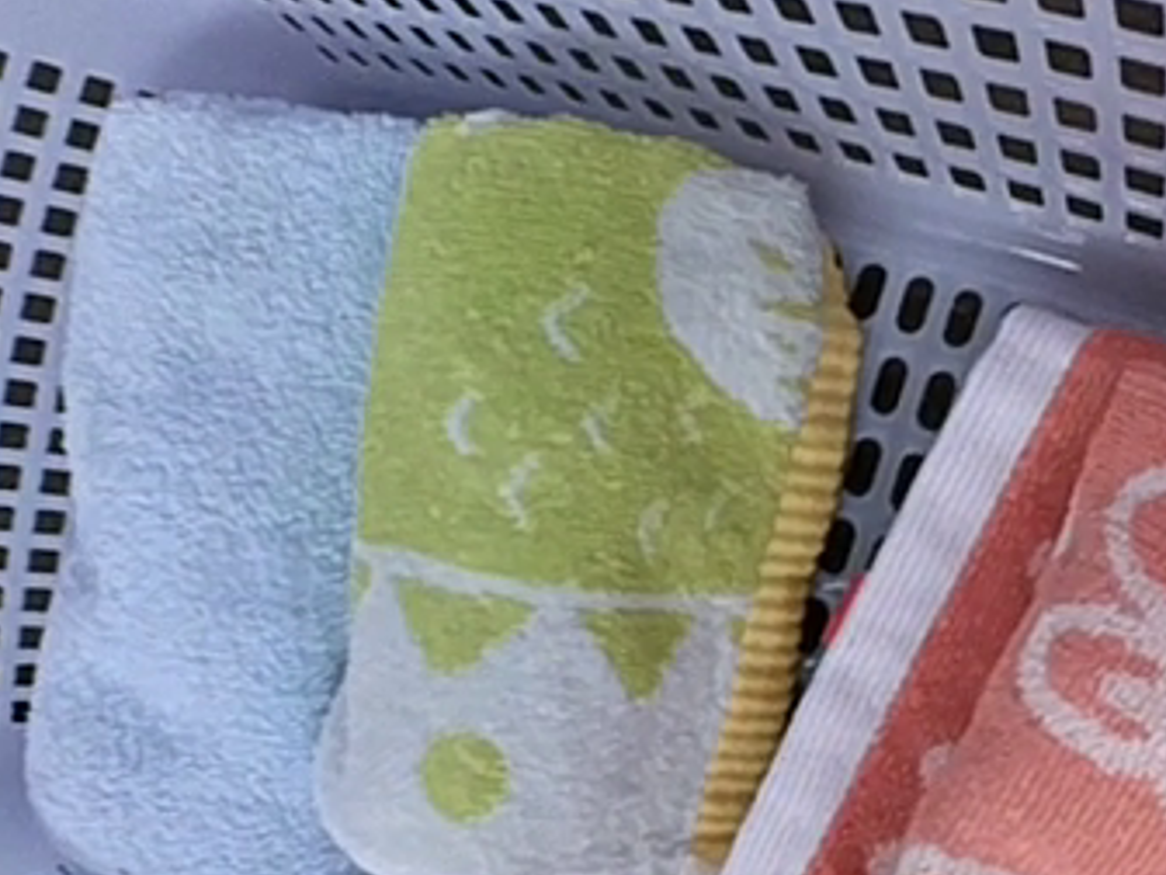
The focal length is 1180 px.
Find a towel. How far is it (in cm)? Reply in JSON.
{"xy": [612, 390], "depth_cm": 18.2}
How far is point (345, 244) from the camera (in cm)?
20.9
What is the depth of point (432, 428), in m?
0.183
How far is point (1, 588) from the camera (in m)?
0.247
